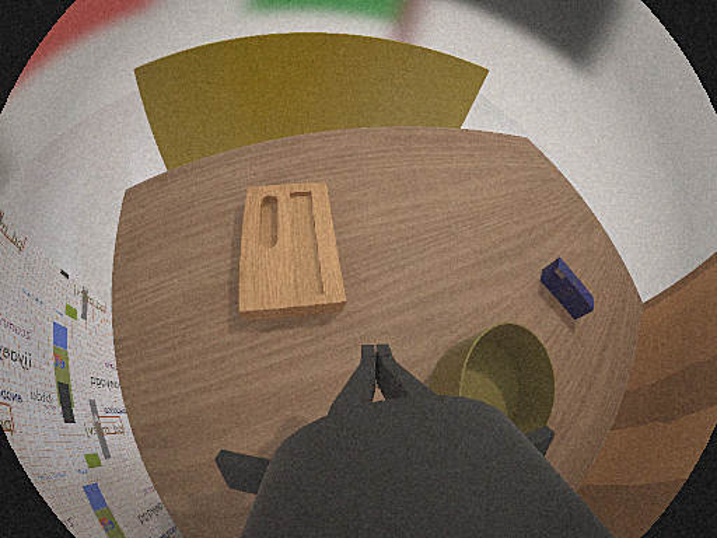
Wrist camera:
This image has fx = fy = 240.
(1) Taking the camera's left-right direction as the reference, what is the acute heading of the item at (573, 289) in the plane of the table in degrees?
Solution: 41°.
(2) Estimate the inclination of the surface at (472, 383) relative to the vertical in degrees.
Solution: 90°.
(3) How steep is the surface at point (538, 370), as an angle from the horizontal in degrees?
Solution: 89°.
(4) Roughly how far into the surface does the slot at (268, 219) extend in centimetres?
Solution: 1.2 cm.
